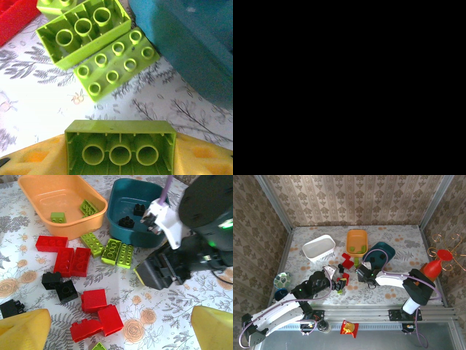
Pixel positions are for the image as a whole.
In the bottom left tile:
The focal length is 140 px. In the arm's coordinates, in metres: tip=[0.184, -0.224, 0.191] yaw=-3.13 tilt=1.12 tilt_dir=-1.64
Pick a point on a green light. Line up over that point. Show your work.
Green light: pixel (212, 244)
Going straight down, the gripper lands at: (104, 348)
Offset right in the picture ≈ 0.096 m
Offset up in the picture ≈ 0.072 m
Picture right, in the arm's axes = (cos(yaw), sin(yaw)) = (cos(-3.13), sin(-3.13)) = (-1.000, -0.012)
Picture up, in the arm's axes = (-sin(yaw), cos(yaw)) = (0.012, -1.000)
Move = offset right * picture right + offset up * picture up = 0.096 * (-1.000, -0.012) + 0.072 * (0.012, -1.000) = (-0.095, -0.073) m
Target = tip + move = (0.184, -0.224) + (-0.095, -0.073) = (0.089, -0.297) m
Length of the move = sqrt((-0.095)^2 + (-0.073)^2) = 0.120 m
Lined up before moving (within 0.02 m)? 0.120 >= 0.02, so no
